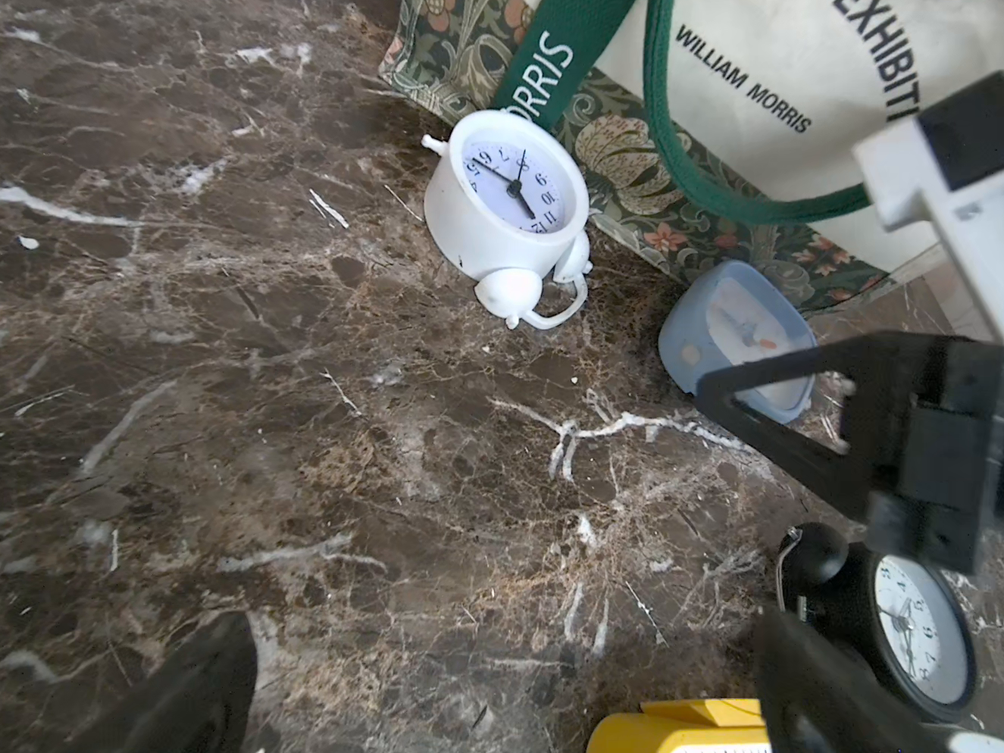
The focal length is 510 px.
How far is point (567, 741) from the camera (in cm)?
21.0
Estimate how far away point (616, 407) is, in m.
0.294
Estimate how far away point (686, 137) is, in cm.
27.1
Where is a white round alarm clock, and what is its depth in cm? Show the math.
Location: (508, 188)
Edge pixels: (503, 111), (510, 327)
Size in the image = √((510 − 503)² + (327 − 111)²) = 216 px
True size ≈ 11.6 cm
Distance = focal length × true size ÷ size in the image = 510 × 11.6 ÷ 216 = 27.4 cm
